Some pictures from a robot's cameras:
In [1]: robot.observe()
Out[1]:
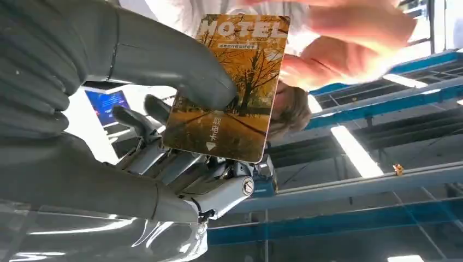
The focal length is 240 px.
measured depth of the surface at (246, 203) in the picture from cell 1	2.54 meters.
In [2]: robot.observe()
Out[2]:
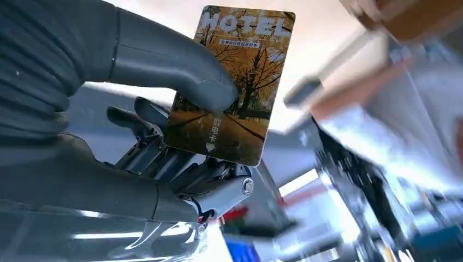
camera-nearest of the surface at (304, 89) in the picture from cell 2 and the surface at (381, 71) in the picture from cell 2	The surface at (304, 89) in the picture from cell 2.
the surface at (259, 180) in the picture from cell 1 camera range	2.31 meters.
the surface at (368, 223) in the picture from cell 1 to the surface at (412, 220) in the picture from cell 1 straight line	0.36 meters.
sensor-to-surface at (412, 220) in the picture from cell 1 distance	2.03 meters.
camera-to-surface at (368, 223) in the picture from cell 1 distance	2.10 meters.
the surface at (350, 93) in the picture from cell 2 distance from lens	0.58 meters.
